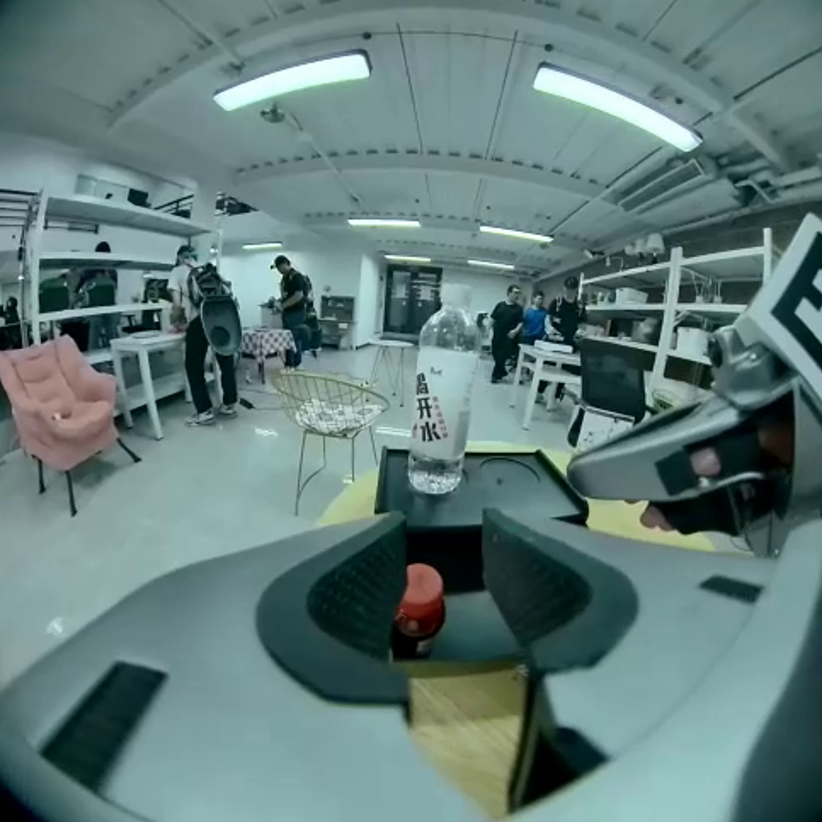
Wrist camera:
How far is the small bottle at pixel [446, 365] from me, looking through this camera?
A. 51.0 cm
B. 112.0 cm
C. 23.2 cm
C.
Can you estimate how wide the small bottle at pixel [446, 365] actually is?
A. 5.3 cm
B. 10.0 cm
A.
